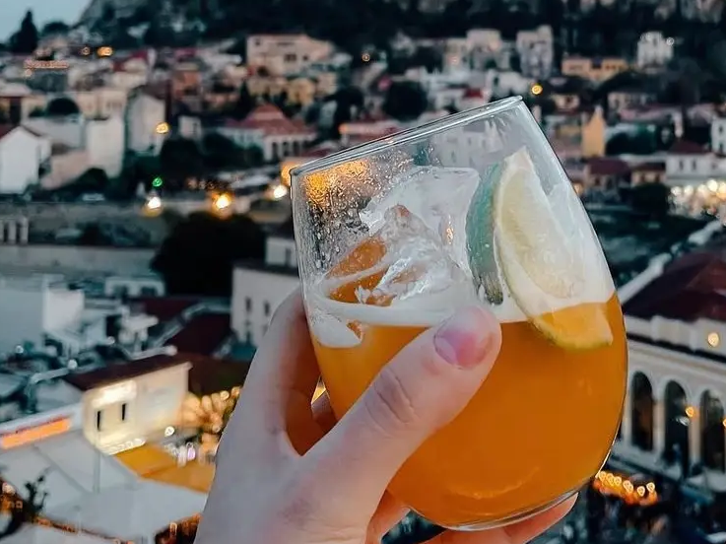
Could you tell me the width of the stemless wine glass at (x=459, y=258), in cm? I'd say 8.3 cm.
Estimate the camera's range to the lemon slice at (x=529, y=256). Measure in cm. I'd say 34.8 cm.
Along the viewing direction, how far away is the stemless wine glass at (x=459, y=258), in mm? Its depth is about 349 mm.
